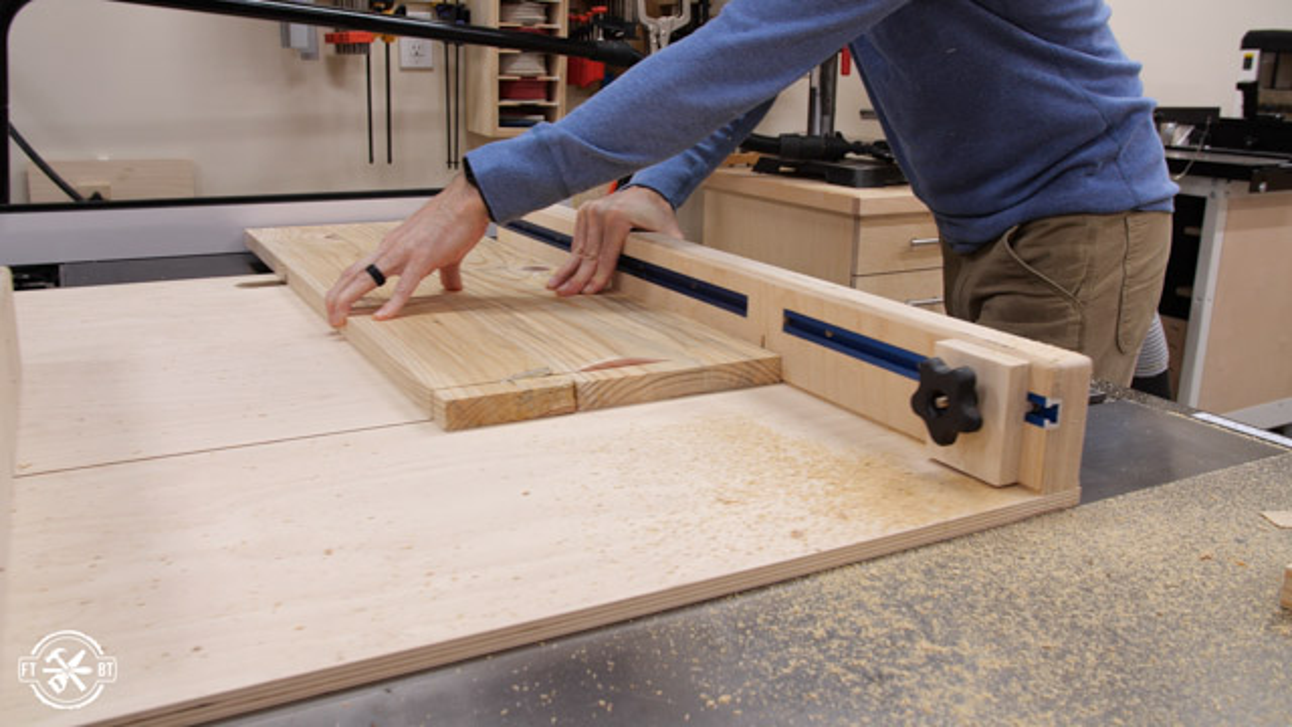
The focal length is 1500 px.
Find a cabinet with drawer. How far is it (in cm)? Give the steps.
Pixel: (828, 233)
Edges: (705, 198), (941, 263)
Size in pixels = √((941 - 705)² + (263 - 198)²) = 245 px
Physical size ≈ 37.9 cm
Distance from the camera = focal length · physical size / size in pixels = 1500 · 37.9 / 245 = 232.0 cm
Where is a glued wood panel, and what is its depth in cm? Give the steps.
Pixel: (515, 334)
Edges: (249, 245), (774, 382)
Size in pixels = √((774 - 249)² + (382 - 245)²) = 543 px
Physical size ≈ 42.6 cm
Distance from the camera = focal length · physical size / size in pixels = 1500 · 42.6 / 543 = 117.7 cm
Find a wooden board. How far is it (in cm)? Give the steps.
Pixel: (863, 322)
Edges: (499, 233), (1081, 427)
Size in pixels = √((1081 - 499)² + (427 - 233)²) = 613 px
Physical size ≈ 44.4 cm
Distance from the camera = focal length · physical size / size in pixels = 1500 · 44.4 / 613 = 108.6 cm
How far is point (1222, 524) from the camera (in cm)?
94.9
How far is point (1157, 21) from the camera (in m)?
3.25
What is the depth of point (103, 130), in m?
2.52
